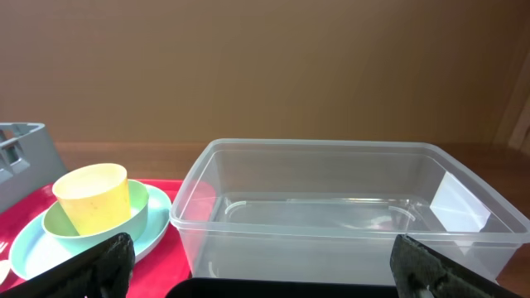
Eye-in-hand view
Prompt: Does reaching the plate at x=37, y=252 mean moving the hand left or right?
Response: left

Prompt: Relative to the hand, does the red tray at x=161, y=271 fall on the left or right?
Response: left

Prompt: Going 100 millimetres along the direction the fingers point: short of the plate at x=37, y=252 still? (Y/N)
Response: Y

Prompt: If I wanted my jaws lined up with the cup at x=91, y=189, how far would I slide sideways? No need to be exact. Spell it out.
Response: one hundred ninety-five millimetres left

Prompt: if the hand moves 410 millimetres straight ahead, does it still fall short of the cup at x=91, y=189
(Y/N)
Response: N

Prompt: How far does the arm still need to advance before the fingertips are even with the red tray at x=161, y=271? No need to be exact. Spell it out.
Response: one hundred forty-seven millimetres

